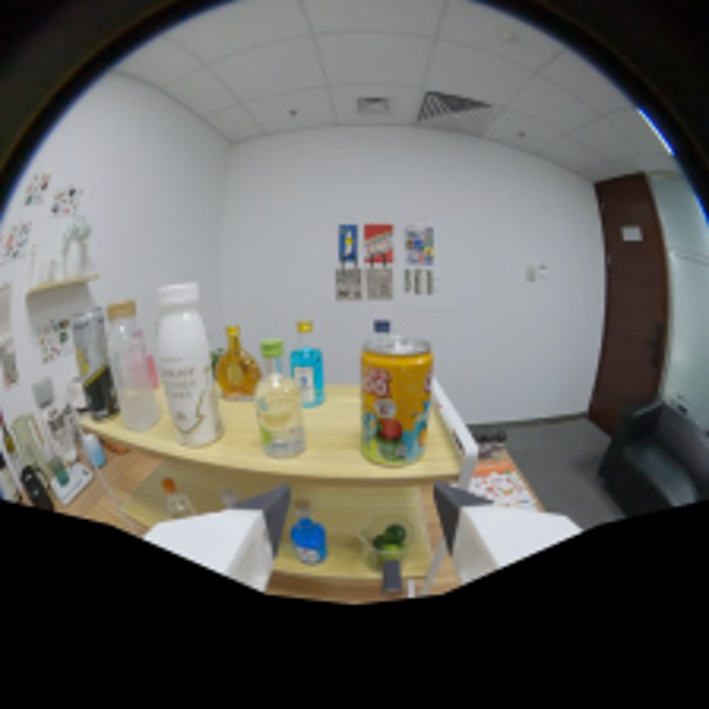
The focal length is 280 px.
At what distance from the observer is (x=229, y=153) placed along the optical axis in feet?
5.473

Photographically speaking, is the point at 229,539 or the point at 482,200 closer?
the point at 229,539

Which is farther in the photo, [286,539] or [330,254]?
[330,254]

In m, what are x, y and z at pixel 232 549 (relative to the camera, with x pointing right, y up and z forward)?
(-0.036, -0.058, 0.061)

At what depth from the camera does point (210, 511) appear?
327 millimetres

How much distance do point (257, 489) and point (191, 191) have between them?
6.198ft

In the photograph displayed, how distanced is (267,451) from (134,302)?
0.212 metres

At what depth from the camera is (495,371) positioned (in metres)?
2.054

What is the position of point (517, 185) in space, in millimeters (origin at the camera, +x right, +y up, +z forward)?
(1350, 1424, 1647)

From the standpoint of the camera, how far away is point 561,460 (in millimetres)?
1592

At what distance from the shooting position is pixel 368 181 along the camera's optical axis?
5.692 ft

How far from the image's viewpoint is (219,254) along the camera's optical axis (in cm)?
188.3

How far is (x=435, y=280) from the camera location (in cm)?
190.2

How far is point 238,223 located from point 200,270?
505 mm

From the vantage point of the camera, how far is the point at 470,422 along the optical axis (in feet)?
7.130

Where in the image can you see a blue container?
[308, 539]

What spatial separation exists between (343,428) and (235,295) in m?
2.013
